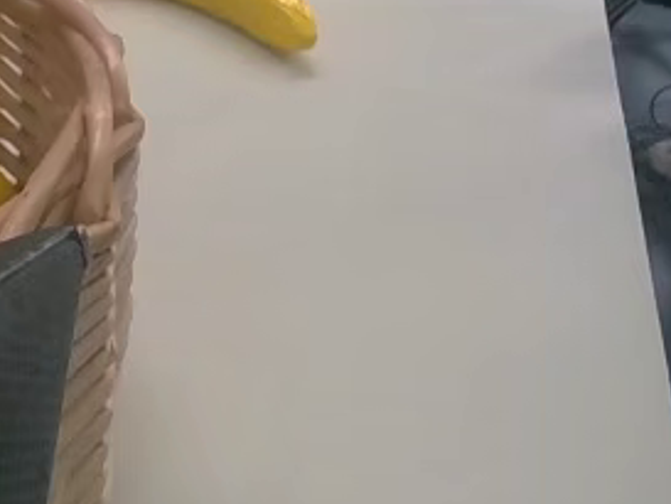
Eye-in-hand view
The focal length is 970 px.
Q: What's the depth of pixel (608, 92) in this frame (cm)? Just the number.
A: 44.9
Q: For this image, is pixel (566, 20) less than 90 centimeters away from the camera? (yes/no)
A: yes
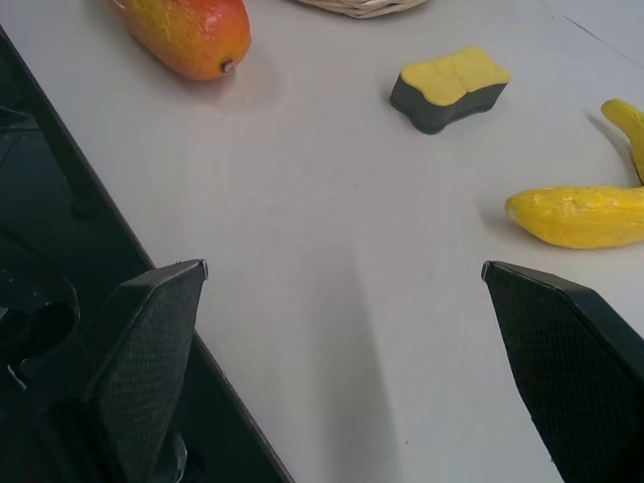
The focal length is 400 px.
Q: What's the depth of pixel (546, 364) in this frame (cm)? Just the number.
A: 7.5
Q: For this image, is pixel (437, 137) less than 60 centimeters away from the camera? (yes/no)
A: yes
